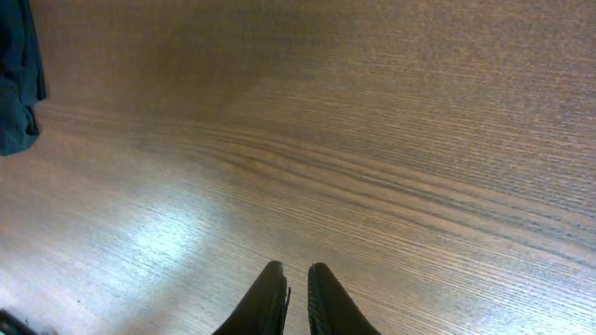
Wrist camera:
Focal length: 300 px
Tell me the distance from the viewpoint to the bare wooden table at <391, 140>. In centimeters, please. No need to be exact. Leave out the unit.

22

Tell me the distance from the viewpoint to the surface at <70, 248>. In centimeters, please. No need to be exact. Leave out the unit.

39

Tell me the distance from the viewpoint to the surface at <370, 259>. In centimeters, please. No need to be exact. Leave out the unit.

23

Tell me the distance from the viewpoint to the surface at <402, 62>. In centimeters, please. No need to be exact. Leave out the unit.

21

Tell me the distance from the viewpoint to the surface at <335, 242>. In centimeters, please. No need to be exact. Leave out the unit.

24

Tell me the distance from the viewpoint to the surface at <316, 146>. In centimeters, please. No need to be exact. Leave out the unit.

24

